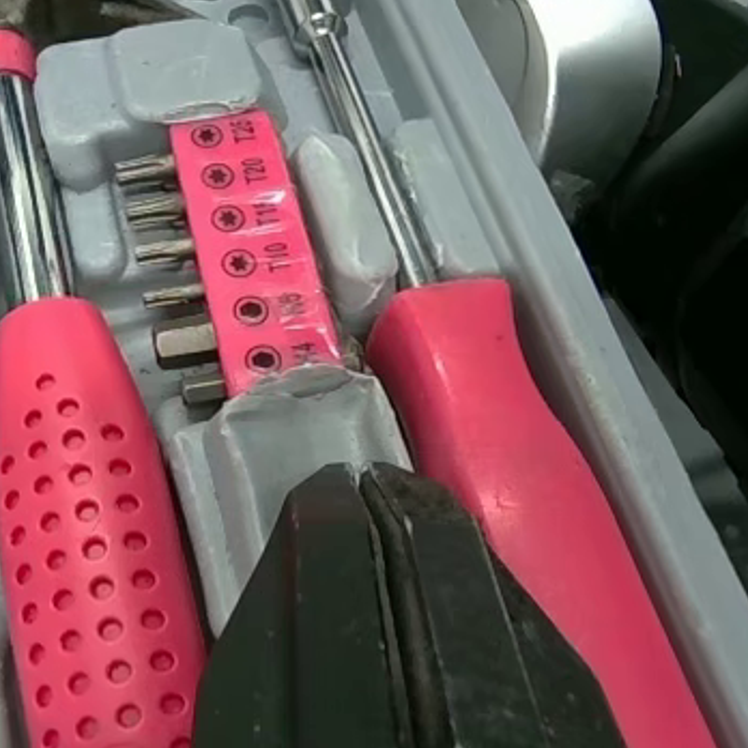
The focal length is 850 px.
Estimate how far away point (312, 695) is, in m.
0.06
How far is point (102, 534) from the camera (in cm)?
9.7
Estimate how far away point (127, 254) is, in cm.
12.2
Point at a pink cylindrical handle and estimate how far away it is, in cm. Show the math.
Position in the image: (93, 564)
Opposite edges: (11, 625), (191, 595)
Size in the image = √((191 - 11)² + (625 - 595)²) = 182 px
Real size ≈ 2.1 cm
Distance from the camera = focal length · real size / size in the image = 850 · 2.1 / 182 = 9.8 cm
